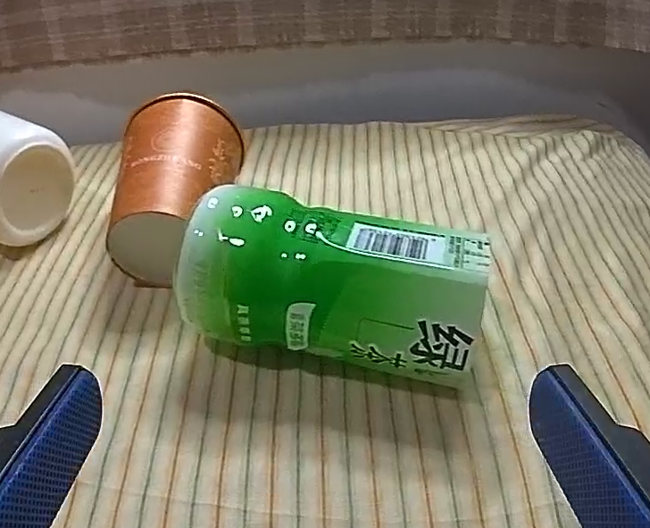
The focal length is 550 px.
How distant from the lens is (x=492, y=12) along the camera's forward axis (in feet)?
1.192

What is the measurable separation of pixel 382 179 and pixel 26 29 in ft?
0.932

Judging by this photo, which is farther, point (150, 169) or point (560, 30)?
point (560, 30)

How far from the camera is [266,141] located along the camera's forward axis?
1.245ft

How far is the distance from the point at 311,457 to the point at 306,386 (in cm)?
3.4

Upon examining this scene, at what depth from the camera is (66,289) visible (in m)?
0.262

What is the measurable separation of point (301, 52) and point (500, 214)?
18.7 cm

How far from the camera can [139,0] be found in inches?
13.21

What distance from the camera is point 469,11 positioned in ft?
1.188

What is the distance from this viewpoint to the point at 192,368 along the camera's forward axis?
228 mm

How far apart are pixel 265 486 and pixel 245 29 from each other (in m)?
0.301

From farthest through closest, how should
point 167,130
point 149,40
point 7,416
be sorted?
point 149,40
point 167,130
point 7,416

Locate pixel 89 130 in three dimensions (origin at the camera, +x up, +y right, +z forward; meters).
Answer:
(0.103, -0.186, 0.397)

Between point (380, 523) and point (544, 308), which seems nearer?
point (380, 523)

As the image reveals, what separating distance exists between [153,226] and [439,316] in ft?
0.428

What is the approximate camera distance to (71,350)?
0.762 feet

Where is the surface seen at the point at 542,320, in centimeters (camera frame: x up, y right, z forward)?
(-2.7, 10.0, 24.0)

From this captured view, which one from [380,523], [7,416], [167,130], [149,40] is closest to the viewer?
[380,523]

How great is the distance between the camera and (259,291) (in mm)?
198

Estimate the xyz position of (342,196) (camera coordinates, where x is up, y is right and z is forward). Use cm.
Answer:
(4.0, 1.0, 32.4)

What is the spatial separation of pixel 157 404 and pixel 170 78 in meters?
0.260

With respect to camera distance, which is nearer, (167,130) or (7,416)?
(7,416)

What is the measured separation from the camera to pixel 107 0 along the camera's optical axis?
0.332 m
